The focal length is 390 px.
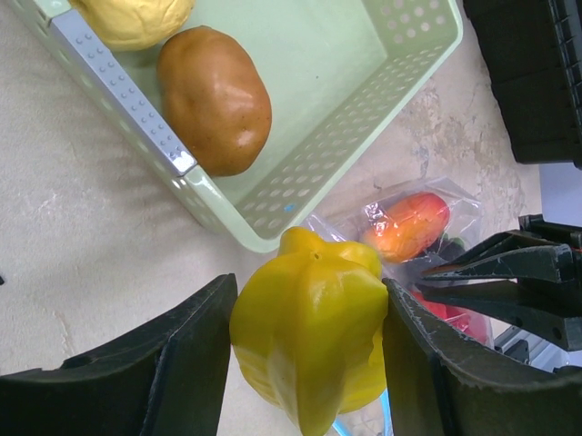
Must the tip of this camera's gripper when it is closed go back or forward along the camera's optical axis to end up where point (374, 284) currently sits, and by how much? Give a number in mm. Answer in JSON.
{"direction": "back", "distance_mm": 24}

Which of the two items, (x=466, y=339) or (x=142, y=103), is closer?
(x=466, y=339)

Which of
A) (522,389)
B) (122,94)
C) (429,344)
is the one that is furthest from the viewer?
(122,94)

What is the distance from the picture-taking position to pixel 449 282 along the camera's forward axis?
30.9 centimetres

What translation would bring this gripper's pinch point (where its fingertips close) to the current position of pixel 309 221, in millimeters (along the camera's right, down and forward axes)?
(10, -22, 193)

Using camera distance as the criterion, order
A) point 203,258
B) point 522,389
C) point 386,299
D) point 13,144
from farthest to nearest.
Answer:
point 203,258, point 13,144, point 386,299, point 522,389

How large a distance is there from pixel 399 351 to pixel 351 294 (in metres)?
0.023

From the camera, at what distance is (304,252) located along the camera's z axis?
0.132 meters

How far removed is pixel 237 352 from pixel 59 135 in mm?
181

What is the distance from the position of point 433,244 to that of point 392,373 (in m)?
0.286

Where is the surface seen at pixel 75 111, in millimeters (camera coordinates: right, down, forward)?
(-126, -63, 243)

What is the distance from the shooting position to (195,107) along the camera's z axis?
0.233 meters

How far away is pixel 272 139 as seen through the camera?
321mm

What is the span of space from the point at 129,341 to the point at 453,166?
0.473m

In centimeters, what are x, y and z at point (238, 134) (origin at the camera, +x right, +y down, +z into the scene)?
(-3.1, -5.1, 24.3)

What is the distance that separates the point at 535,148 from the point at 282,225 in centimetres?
50.1

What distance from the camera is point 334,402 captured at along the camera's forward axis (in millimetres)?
120

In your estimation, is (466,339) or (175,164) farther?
(175,164)

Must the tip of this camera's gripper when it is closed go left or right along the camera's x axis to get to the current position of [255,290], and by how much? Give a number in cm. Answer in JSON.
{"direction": "left", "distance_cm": 1.8}

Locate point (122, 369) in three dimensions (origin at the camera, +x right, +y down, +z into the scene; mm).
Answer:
(-28, 25, 67)

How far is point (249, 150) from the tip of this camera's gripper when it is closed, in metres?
0.128

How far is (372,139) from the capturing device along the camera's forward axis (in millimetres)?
273

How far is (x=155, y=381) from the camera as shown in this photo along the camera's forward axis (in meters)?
0.077

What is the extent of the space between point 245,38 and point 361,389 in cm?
26.9

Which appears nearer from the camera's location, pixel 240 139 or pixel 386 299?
pixel 386 299

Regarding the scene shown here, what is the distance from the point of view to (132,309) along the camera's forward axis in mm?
261

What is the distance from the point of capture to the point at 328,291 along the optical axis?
0.380 feet
